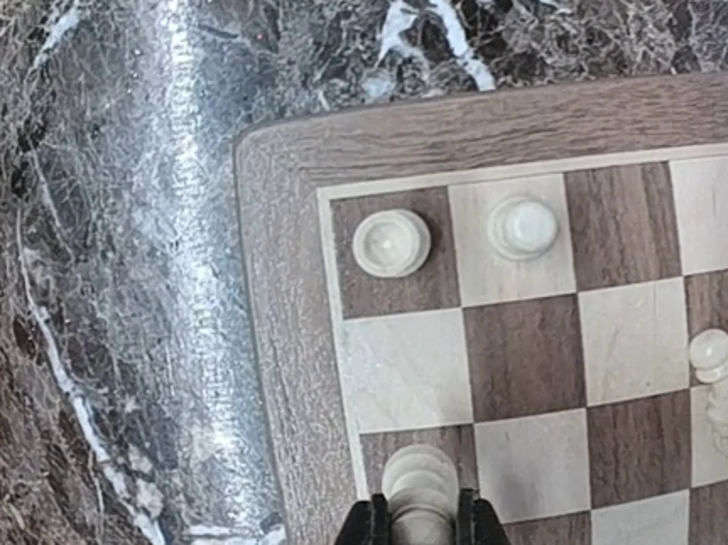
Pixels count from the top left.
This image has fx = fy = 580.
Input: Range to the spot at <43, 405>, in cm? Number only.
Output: 18.8
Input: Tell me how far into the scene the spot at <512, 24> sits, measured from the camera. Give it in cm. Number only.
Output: 16.2
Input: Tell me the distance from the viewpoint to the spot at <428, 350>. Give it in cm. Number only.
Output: 14.5
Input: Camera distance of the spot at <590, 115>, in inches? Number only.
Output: 5.4
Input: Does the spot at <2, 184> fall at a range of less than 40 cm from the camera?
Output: yep
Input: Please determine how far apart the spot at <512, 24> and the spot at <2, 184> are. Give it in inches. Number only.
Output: 7.4
